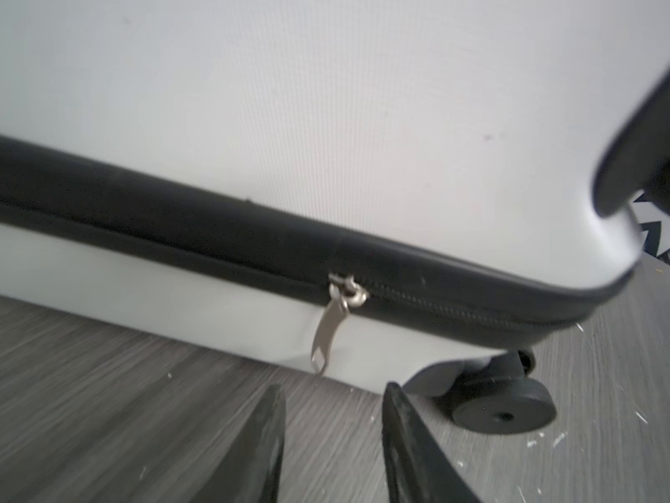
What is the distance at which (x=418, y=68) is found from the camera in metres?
0.06

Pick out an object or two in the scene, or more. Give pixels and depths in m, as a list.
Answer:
- black wheel (502, 409): 0.165 m

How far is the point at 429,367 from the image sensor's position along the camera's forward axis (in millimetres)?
145

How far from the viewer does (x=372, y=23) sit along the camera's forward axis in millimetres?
59

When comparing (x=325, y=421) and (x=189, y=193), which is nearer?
(x=189, y=193)

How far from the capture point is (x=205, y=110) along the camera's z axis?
0.07 m

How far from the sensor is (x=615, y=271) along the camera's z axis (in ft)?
0.29

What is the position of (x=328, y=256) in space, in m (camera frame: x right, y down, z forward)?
(-0.002, 0.001, 0.091)

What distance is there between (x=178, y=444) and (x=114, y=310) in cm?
7.4

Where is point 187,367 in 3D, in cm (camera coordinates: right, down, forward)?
(-9.0, 6.6, 17.1)

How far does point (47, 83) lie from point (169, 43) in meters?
0.04

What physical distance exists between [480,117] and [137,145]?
0.309 feet

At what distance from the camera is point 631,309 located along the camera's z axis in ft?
1.17

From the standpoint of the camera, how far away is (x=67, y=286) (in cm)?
14.0

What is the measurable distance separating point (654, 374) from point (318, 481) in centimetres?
35.2

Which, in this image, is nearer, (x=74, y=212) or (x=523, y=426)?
(x=74, y=212)

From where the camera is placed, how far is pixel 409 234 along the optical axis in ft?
0.29

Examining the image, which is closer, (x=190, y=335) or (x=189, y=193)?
(x=189, y=193)
